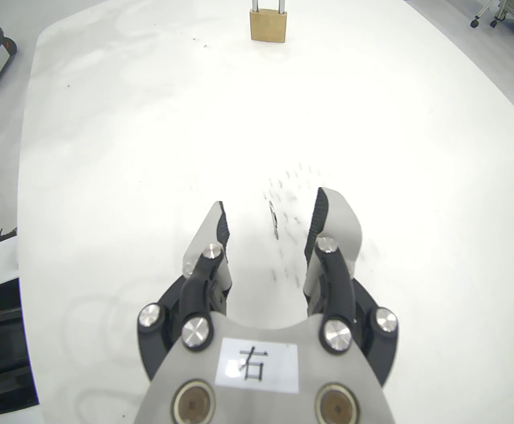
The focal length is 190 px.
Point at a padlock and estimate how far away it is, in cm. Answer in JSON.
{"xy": [268, 24], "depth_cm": 22.2}
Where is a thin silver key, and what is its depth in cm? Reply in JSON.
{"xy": [274, 219], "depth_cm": 16.1}
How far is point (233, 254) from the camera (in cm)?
15.4
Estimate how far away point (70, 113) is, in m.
0.22
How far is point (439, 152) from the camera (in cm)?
17.6
